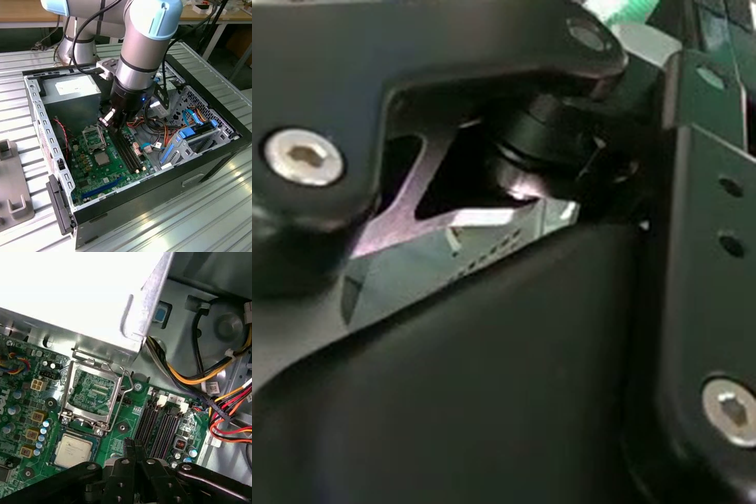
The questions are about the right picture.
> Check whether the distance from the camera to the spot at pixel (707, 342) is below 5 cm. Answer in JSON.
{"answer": false}
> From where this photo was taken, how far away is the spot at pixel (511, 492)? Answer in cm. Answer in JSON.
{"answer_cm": 6.3}
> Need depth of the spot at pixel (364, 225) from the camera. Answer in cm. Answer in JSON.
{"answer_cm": 8.1}
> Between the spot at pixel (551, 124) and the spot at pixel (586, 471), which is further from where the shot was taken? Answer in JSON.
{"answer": "spot at pixel (551, 124)"}
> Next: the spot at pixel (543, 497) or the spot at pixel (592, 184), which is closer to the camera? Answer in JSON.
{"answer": "spot at pixel (543, 497)"}
